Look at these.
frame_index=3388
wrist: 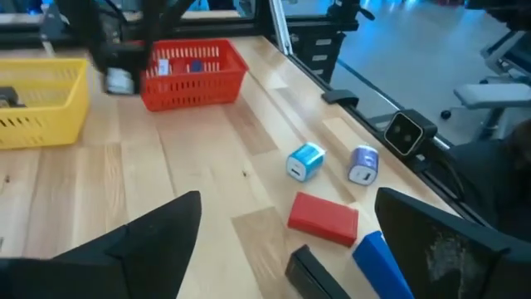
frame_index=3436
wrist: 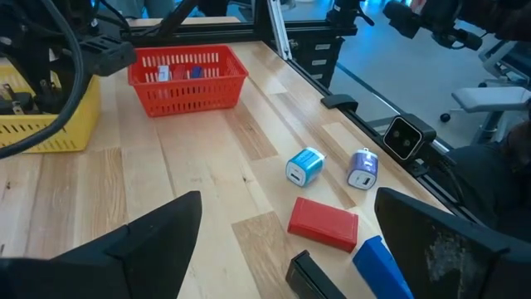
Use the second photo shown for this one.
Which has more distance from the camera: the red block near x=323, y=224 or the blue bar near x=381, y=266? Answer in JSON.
{"result": "red block"}
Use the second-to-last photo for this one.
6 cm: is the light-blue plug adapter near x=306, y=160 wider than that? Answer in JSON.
{"result": false}
